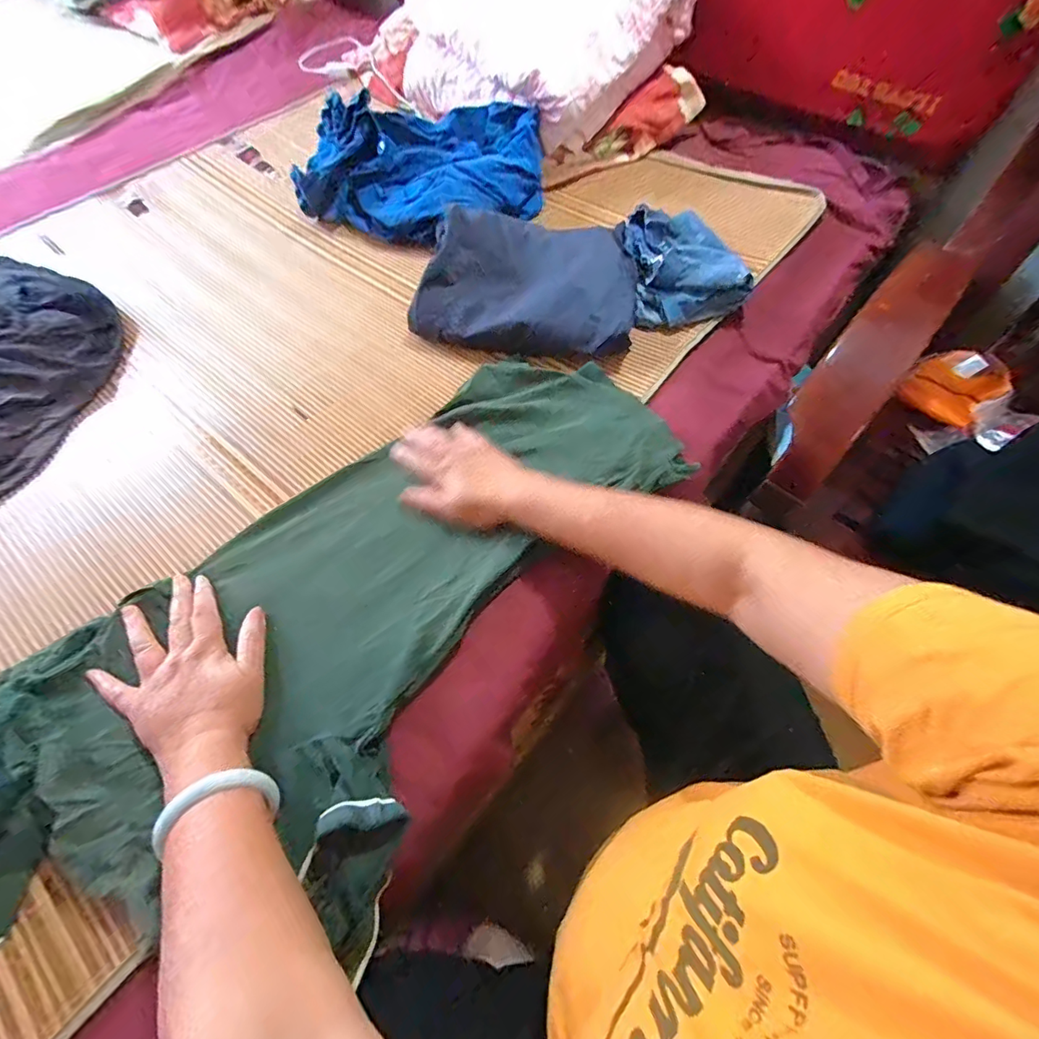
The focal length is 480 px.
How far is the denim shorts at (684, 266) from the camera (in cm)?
65.6
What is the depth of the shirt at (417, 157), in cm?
77.8
